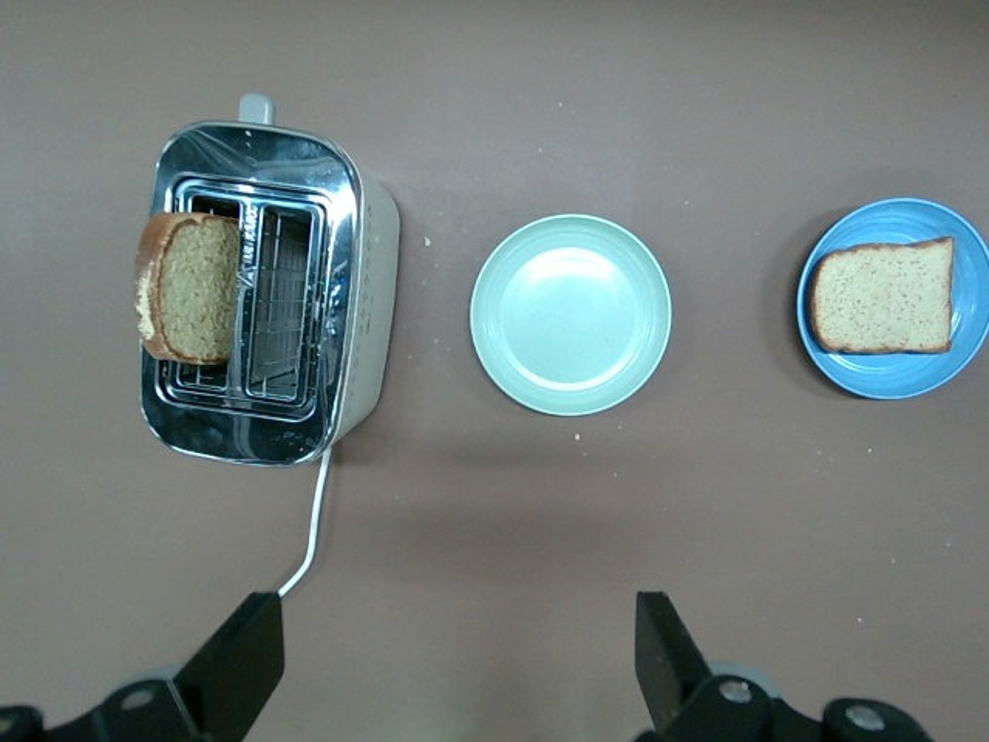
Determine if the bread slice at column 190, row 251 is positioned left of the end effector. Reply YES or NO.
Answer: YES
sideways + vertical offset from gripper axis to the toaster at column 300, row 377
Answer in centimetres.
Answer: 13.7 cm to the left / 3.8 cm up
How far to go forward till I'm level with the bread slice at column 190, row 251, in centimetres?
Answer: 25.1 cm
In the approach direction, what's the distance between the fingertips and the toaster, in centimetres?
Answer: 28.2 cm
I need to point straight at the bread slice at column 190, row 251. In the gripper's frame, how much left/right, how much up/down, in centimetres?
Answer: 20.0 cm to the left / 12.7 cm up
